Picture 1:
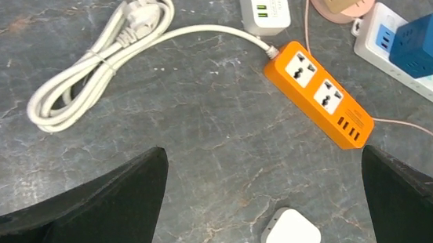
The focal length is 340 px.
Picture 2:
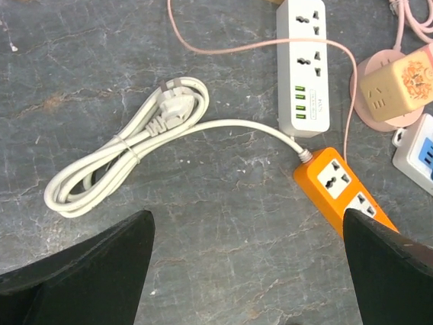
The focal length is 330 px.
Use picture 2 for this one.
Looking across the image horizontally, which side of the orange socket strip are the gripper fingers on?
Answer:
Left
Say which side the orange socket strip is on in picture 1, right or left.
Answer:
Right
